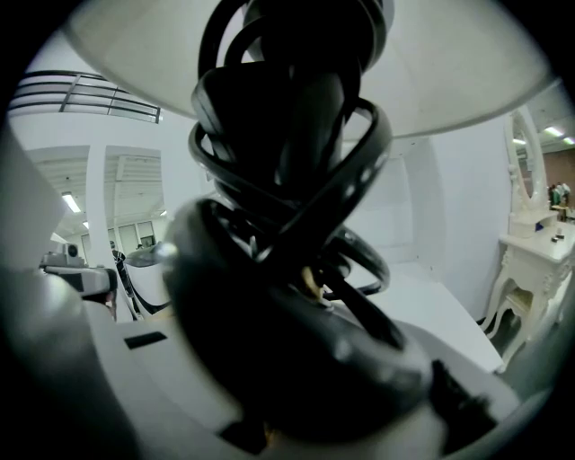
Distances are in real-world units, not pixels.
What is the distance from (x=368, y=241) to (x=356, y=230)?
0.285 feet

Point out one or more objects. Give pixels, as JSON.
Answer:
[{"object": "shade", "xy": [448, 72]}, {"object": "black cord", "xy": [340, 196]}]

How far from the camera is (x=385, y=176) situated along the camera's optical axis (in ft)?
1.804

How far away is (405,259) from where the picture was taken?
0.550m

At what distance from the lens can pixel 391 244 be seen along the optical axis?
59.1 cm

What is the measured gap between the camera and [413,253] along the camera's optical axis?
0.527 m

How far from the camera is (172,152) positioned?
1058 mm

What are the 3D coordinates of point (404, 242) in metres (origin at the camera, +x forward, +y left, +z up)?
(0.562, -0.583, -0.065)

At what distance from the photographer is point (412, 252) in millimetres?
531

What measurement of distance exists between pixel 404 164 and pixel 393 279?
530 millimetres

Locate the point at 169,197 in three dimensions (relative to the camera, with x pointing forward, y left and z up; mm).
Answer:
(1157, 1287, 346)

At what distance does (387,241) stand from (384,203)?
191 mm

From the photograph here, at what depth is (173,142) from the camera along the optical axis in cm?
104.0

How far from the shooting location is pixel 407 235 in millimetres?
553

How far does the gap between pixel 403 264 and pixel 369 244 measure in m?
0.199
